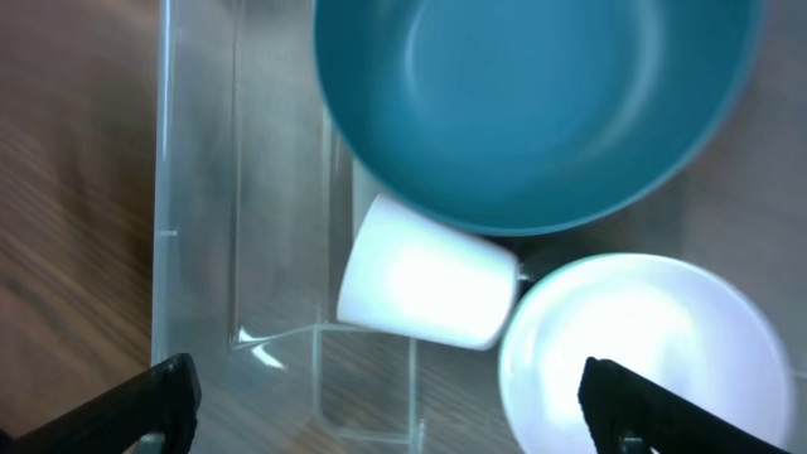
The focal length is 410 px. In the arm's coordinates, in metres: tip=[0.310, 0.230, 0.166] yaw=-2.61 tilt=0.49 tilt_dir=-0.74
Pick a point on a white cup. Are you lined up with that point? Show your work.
White cup: at (430, 281)
Going straight down, the gripper lands at: (435, 304)
Offset right in the image ~ -0.002 m
Offset up in the image ~ 0.012 m
Image right, in the arm's axes = (cos(yaw), sin(yaw)) = (cos(-2.61), sin(-2.61)) = (-0.862, -0.507)
Image up, in the arm's axes = (-sin(yaw), cos(yaw)) = (0.507, -0.862)
Move = offset right * image right + offset up * image up = -0.002 * (-0.862, -0.507) + 0.012 * (0.507, -0.862) = (0.008, -0.009) m
Target = tip + move = (0.310, 0.230) + (0.008, -0.009) = (0.318, 0.221) m
Length of the move = sqrt(0.008**2 + (-0.009)**2) = 0.012 m
Lined up (within 0.02 m)? 0.012 < 0.02, so yes
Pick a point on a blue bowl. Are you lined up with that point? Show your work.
Blue bowl: at (525, 107)
Going straight down, the gripper lands at: (435, 304)
Offset right in the image ~ 0.050 m
Offset up in the image ~ 0.110 m
Image right, in the arm's axes = (cos(yaw), sin(yaw)) = (cos(-2.61), sin(-2.61)) = (-0.862, -0.507)
Image up, in the arm's axes = (-sin(yaw), cos(yaw)) = (0.507, -0.862)
Move = offset right * image right + offset up * image up = 0.050 * (-0.862, -0.507) + 0.110 * (0.507, -0.862) = (0.013, -0.120) m
Target = tip + move = (0.310, 0.230) + (0.013, -0.120) = (0.323, 0.110) m
Length of the move = sqrt(0.013**2 + (-0.120)**2) = 0.121 m
Lined up (within 0.02 m)? 0.121 >= 0.02, so no
